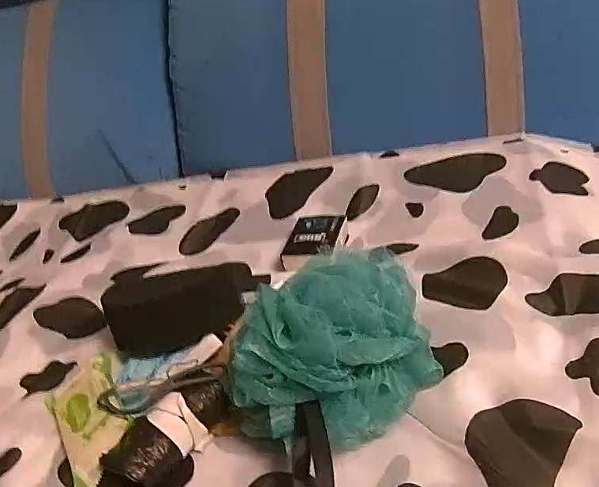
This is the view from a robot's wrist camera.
Input: In this image, which is closer: the spot at pixel (278,326) or the spot at pixel (558,226)?
Output: The spot at pixel (278,326).
Input: In this image, which is closer: the spot at pixel (348,37) or the spot at pixel (525,376)?
Output: The spot at pixel (525,376).
Input: In this image, which is closer: the spot at pixel (516,432) or the spot at pixel (4,379)?
Output: The spot at pixel (516,432).
Input: How far is the spot at pixel (164,303) from where the picture was taken?
Output: Roughly 18 inches.
Input: Any idea how far the spot at pixel (164,303) is from the spot at pixel (516,432)?
Output: Roughly 11 inches.
